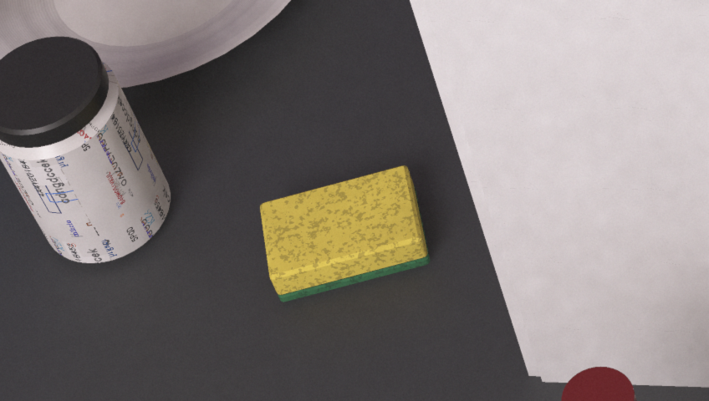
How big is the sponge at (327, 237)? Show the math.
Real span ≈ 8.9 cm
Edges: (267, 253), (420, 213)
Apparent span = √((420 − 267)² + (253 − 213)²) = 158 px
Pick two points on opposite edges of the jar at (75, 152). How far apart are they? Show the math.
Real span ≈ 13.6 cm
Edges: (22, 45), (125, 254)
Apparent span = √((125 − 22)² + (254 − 45)²) = 233 px
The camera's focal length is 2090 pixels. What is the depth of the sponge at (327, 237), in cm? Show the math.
Distance from the camera = focal length × real span ÷ apparent span = 2090 × 8.9 ÷ 158 = 117.7 cm
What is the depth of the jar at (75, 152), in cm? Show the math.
Distance from the camera = focal length × real span ÷ apparent span = 2090 × 13.6 ÷ 233 = 122.0 cm
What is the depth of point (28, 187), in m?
1.185
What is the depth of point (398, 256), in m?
1.168
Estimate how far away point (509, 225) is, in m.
1.005
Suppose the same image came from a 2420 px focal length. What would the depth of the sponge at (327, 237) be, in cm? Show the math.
Distance from the camera = focal length × real span ÷ apparent span = 2420 × 8.9 ÷ 158 = 136.3 cm
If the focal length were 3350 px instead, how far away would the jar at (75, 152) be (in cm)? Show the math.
Distance from the camera = focal length × real span ÷ apparent span = 3350 × 13.6 ÷ 233 = 195.5 cm
